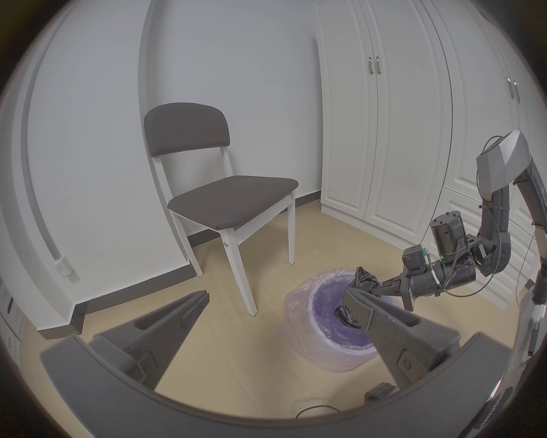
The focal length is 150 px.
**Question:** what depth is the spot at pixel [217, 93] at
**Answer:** 25.7 inches

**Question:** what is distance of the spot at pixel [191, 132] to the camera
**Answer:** 19.4 inches

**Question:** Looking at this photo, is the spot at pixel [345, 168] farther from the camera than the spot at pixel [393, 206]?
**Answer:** Yep

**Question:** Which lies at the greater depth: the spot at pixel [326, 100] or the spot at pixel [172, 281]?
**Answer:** The spot at pixel [326, 100]

